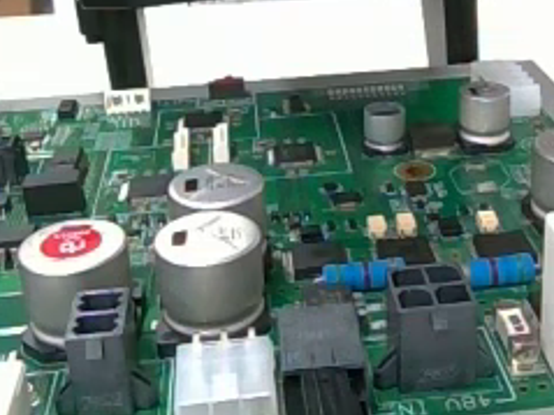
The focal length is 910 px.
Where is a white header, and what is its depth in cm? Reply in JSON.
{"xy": [226, 395], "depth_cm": 13.7}
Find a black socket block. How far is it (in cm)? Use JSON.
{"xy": [432, 321], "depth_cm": 14.8}
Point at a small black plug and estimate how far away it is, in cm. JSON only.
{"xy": [323, 379], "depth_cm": 13.3}
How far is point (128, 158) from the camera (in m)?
0.234
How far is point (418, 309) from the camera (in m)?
0.147
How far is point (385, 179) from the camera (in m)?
0.221
